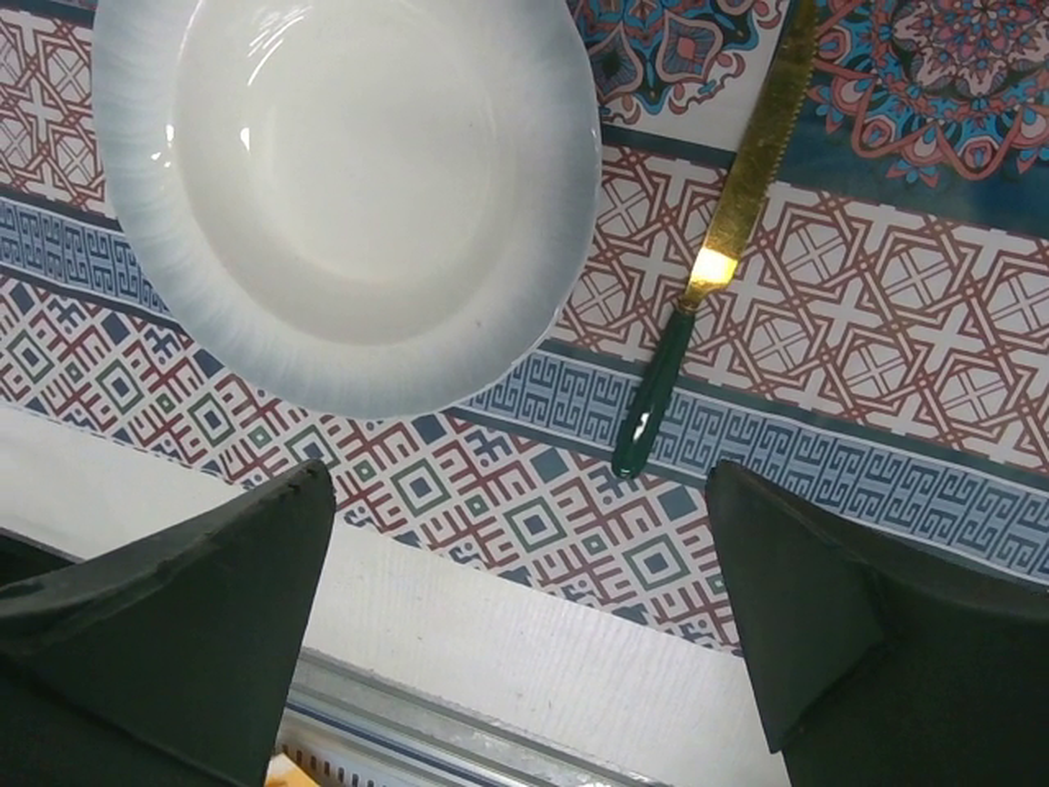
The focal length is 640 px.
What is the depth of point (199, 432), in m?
0.355
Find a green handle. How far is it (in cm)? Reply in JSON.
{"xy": [635, 441], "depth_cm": 28.3}
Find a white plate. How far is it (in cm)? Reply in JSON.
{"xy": [354, 181], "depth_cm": 27.0}
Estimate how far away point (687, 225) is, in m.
0.251
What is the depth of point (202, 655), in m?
0.089
